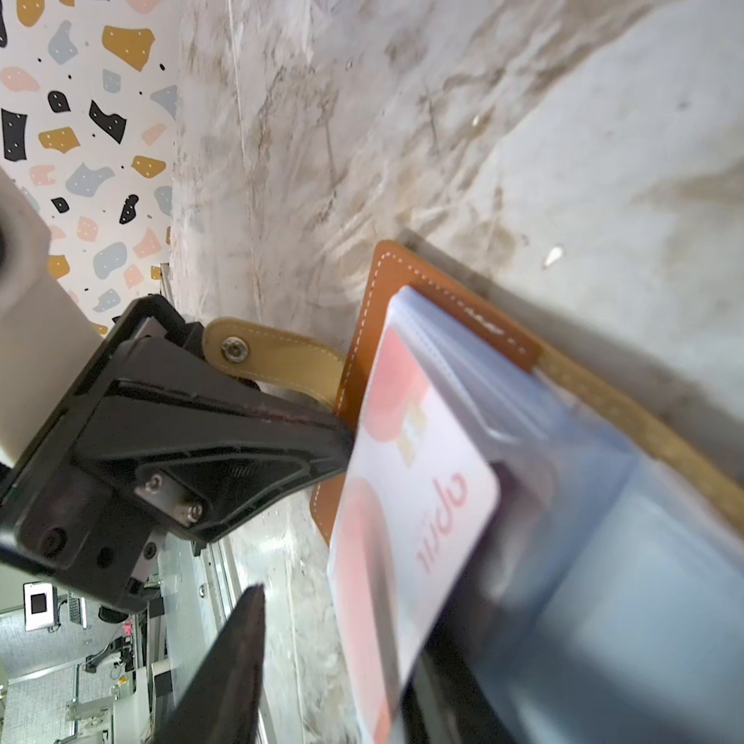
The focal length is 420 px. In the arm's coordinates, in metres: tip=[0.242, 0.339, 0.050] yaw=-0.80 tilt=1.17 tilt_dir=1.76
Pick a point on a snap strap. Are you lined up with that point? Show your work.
Snap strap: at (279, 360)
Where the gripper would land if lowered vertically: (358, 597)
Offset right in the picture ~ -0.055 m
Offset up in the picture ~ 0.056 m
Picture right, in the arm's axes = (cos(yaw), sin(yaw)) = (cos(-0.80), sin(-0.80)) = (0.697, -0.717)
Picture up, in the arm's axes = (-sin(yaw), cos(yaw)) = (0.717, 0.697)
Move = offset right * picture right + offset up * picture up = -0.055 * (0.697, -0.717) + 0.056 * (0.717, 0.697) = (0.002, 0.078) m
Goal = tip + move = (0.242, 0.339) + (0.002, 0.078) = (0.244, 0.417) m
Distance to move = sqrt(0.002**2 + 0.078**2) = 0.078 m
Lined up (within 0.02 m)? 0.078 >= 0.02, so no
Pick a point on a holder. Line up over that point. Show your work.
Holder: at (427, 290)
Where the gripper would land if lowered vertically: (358, 597)
Offset right in the picture ~ 0.010 m
Offset up in the picture ~ 0.068 m
Picture right, in the arm's axes = (cos(yaw), sin(yaw)) = (cos(-0.80), sin(-0.80)) = (0.697, -0.717)
Picture up, in the arm's axes = (-sin(yaw), cos(yaw)) = (0.717, 0.697)
Move = offset right * picture right + offset up * picture up = 0.010 * (0.697, -0.717) + 0.068 * (0.717, 0.697) = (0.056, 0.040) m
Goal = tip + move = (0.242, 0.339) + (0.056, 0.040) = (0.298, 0.379) m
Distance to move = sqrt(0.056**2 + 0.040**2) = 0.069 m
Lined up to begin with (within 0.02 m)? 0.069 >= 0.02, so no
